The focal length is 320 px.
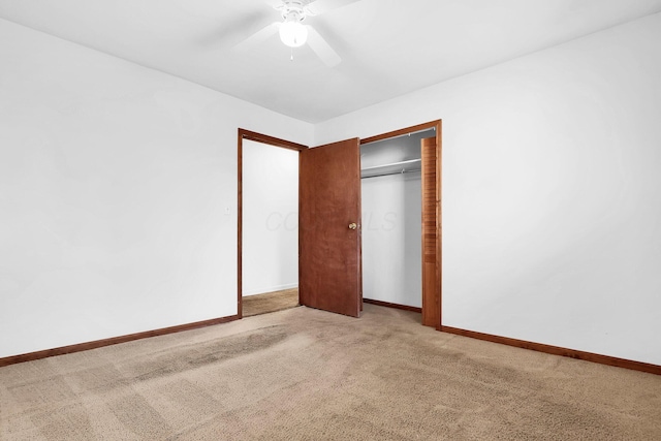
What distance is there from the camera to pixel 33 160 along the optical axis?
2445 millimetres

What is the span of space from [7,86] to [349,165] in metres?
3.05

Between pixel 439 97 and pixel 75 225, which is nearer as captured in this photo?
pixel 75 225

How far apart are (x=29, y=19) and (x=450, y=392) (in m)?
3.90

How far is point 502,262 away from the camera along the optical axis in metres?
2.88

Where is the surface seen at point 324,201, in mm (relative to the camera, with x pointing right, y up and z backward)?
(-74, 241, -4121)

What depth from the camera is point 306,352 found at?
2.59 meters

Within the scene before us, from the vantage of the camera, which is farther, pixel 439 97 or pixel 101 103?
pixel 439 97

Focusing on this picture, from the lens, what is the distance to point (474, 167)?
307cm

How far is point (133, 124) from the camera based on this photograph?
2.93 meters

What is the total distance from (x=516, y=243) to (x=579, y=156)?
0.83 m

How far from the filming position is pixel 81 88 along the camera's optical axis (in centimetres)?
267

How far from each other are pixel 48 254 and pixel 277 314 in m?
2.27

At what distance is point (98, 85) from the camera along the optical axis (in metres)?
2.76

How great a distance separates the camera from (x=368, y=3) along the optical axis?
6.98ft

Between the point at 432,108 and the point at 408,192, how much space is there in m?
1.21

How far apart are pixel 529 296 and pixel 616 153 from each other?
1284 mm

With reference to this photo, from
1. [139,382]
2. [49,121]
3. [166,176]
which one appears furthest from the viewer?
[166,176]

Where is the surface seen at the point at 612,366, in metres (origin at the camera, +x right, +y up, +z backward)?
(2.08, -1.07, -2.34)

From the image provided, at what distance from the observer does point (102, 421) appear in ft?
5.34

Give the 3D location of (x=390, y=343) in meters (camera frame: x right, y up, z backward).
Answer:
(0.54, -1.09, -2.83)

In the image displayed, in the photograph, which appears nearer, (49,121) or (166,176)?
(49,121)

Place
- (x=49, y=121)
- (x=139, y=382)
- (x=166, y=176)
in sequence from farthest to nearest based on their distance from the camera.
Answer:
1. (x=166, y=176)
2. (x=49, y=121)
3. (x=139, y=382)
